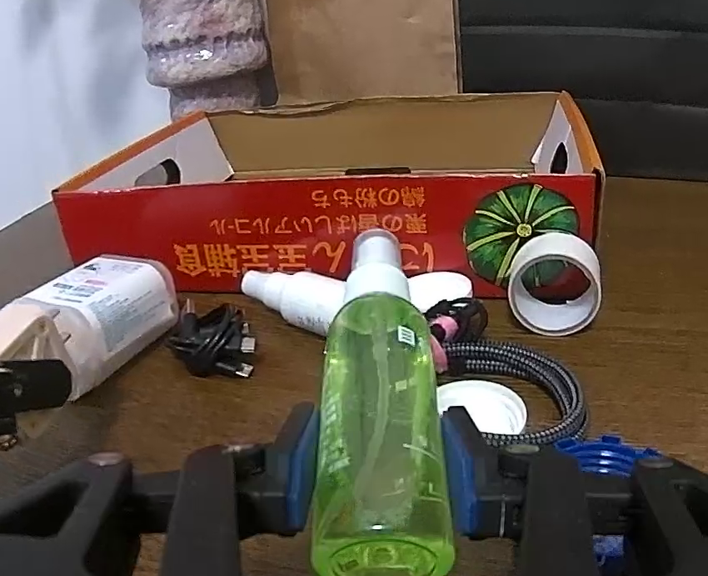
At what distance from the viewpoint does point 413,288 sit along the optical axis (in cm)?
31.1

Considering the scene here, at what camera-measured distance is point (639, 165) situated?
47.7cm

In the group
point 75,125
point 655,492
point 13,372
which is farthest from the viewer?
point 75,125

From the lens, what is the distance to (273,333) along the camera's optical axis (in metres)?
0.322

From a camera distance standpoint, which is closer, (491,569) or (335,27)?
(491,569)

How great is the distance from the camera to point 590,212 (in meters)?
0.290

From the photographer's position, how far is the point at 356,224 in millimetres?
323

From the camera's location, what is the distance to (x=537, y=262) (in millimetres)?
276

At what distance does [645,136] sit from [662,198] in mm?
65

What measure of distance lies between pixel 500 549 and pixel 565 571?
123 millimetres

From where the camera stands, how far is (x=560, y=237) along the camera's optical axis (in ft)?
0.937

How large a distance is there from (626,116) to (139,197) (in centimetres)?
38.2

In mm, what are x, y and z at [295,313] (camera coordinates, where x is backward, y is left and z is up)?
(-306, 29, -13)

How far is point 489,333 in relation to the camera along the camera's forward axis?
300 mm

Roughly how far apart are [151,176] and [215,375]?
0.770ft

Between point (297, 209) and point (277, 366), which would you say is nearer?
point (277, 366)

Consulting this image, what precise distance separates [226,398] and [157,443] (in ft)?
0.130

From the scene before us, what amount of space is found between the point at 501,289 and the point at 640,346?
0.267ft

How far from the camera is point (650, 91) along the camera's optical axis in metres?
0.449

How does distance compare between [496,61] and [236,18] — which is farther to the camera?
[236,18]

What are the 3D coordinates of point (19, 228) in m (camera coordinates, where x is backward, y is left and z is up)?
(-0.549, 0.333, 0.057)

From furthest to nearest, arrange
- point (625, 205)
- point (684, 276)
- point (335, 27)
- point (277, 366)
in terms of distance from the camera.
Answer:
point (335, 27) > point (625, 205) > point (684, 276) > point (277, 366)

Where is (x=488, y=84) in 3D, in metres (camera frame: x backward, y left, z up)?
(-0.500, -0.114, 0.173)
